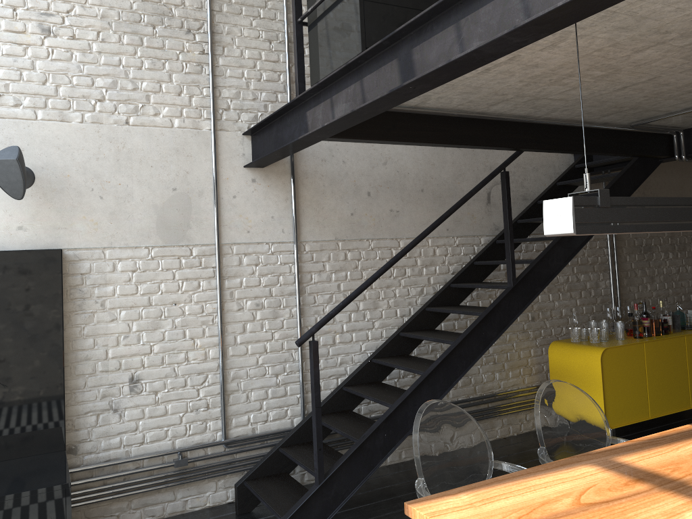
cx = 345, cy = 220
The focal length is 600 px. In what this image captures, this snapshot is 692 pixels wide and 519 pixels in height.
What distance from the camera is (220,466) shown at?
13.0 feet

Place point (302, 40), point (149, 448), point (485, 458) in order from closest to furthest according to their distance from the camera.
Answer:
1. point (485, 458)
2. point (302, 40)
3. point (149, 448)

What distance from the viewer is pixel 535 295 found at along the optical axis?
414cm

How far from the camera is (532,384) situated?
17.3ft

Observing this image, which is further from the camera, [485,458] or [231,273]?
[231,273]

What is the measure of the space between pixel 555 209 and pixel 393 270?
2.85 m

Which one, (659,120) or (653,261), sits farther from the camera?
(653,261)

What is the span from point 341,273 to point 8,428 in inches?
91.1

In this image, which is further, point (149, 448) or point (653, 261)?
point (653, 261)

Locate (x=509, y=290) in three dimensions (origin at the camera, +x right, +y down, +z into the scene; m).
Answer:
(1.10, 0.47, 4.01)

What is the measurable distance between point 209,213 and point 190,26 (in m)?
1.29

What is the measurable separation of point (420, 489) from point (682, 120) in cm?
350

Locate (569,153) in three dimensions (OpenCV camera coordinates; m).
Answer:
(1.62, -0.49, 4.33)

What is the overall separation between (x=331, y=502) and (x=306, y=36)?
320cm

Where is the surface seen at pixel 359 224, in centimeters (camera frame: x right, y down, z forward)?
(11, 3, 459)

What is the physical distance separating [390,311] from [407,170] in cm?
114

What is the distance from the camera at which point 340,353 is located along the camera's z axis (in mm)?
4434

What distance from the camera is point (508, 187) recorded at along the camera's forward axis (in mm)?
4080

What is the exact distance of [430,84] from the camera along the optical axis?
2360 millimetres

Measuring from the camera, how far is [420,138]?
144 inches

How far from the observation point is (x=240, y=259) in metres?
4.15

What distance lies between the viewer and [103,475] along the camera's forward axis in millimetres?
3616

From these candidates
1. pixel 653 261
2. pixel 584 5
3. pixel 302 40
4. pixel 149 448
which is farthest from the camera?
pixel 653 261
